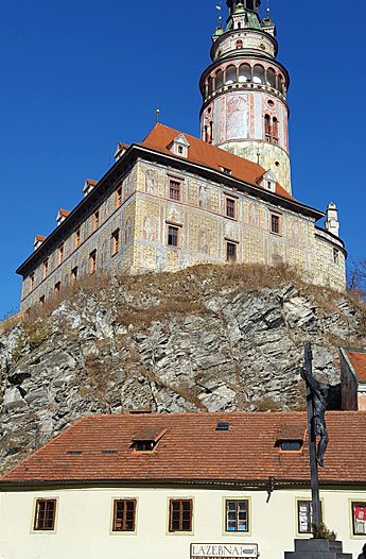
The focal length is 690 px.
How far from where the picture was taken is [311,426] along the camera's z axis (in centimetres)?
1365

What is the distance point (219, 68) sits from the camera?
230ft

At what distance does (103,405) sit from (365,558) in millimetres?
28295

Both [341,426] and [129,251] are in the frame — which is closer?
[341,426]

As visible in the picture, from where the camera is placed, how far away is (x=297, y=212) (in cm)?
5848

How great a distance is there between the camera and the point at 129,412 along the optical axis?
3300cm

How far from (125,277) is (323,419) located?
3465 cm

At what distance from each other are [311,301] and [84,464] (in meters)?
26.1

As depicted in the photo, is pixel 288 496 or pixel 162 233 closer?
pixel 288 496

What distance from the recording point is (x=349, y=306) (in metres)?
50.8

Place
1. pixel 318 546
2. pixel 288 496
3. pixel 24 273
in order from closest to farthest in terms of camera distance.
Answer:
pixel 318 546 < pixel 288 496 < pixel 24 273

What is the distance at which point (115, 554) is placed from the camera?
2402 centimetres

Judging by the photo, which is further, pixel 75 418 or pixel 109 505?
pixel 75 418

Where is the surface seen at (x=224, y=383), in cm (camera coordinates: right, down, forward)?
(250, 626, 4132)

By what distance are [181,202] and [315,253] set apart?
13.6 meters

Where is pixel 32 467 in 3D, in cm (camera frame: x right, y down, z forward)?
(-593, 738, 2704)

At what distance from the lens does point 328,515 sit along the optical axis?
2398cm

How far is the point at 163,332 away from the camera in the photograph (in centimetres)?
4367

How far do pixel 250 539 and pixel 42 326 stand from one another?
24.4 metres

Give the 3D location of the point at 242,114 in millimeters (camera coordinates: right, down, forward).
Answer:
(5779, -15993, 67091)

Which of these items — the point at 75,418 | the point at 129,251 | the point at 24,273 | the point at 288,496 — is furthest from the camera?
the point at 24,273

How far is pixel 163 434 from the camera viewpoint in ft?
91.6

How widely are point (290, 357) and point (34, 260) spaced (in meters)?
34.0
